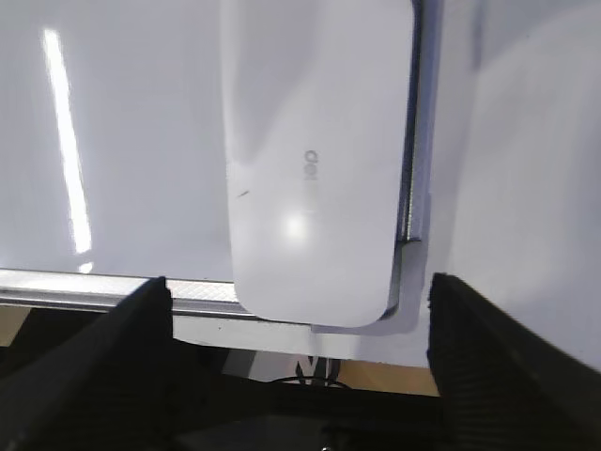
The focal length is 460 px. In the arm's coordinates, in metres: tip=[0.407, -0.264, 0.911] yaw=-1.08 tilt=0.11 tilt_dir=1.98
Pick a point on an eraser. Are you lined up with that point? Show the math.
Eraser: pixel (315, 160)
Spot straight below the gripper: (310, 224)
Gap right in the picture ~ 0.002 m
Gap up in the picture ~ 0.024 m
Picture right, in the arm's axes = (cos(yaw), sin(yaw)) = (cos(-1.08), sin(-1.08)) = (0.471, -0.882)
Picture up, in the arm's axes = (-sin(yaw), cos(yaw)) = (0.882, 0.471)
Move = gap right * picture right + gap up * picture up = 0.002 * (0.471, -0.882) + 0.024 * (0.882, 0.471) = (0.022, 0.010) m
Target = tip + move = (0.407, -0.264) + (0.022, 0.010) = (0.429, -0.254) m
Distance to move = sqrt(0.022**2 + 0.010**2) = 0.024 m
Lined up (within 0.02 m)? 0.024 >= 0.02, so no
